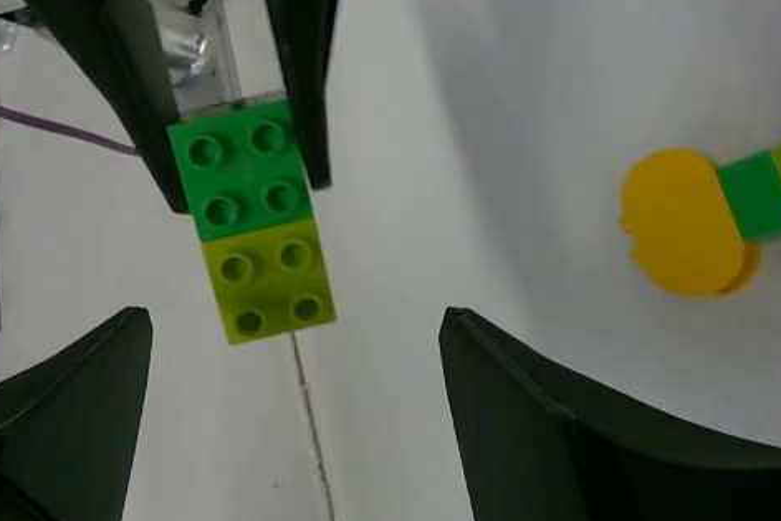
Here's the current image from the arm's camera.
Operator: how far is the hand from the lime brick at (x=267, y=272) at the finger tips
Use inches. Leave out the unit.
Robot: 1.1
